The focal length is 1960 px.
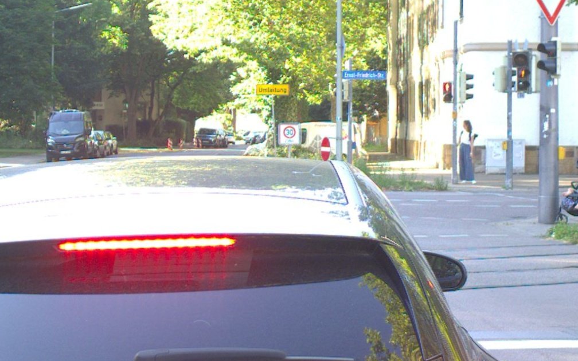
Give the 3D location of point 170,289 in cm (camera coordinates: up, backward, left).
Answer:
(-23, -410, 25)

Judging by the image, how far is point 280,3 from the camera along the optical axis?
65.8 meters

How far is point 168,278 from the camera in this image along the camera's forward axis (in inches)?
163

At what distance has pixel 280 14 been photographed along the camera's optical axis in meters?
63.5

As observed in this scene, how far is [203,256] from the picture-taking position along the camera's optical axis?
3.93 m

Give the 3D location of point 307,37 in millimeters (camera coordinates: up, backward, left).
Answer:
(4542, -62862, -595)

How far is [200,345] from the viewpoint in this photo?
3883 millimetres

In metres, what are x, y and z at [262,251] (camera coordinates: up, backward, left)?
(-0.15, -4.08, 0.06)

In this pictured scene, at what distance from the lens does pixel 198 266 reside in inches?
162

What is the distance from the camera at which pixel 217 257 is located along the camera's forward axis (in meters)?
4.01

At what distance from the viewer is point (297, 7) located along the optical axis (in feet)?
246

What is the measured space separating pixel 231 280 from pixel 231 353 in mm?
240

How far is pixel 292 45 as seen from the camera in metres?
62.6
